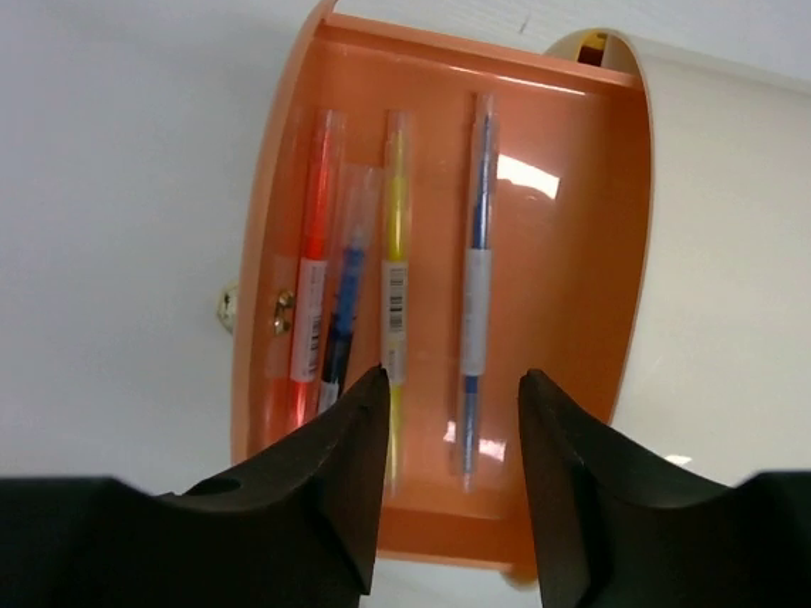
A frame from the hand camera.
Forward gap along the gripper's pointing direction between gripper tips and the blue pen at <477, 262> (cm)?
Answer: 6.3 cm
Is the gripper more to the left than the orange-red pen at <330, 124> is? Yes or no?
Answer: No
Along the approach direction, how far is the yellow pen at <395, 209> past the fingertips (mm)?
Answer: 76 mm
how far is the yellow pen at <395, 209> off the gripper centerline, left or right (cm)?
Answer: Left 2.2 cm
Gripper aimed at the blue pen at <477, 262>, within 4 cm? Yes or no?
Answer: Yes
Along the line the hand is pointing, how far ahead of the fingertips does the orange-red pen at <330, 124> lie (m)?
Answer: 0.093 m
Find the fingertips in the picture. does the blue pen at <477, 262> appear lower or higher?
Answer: Higher
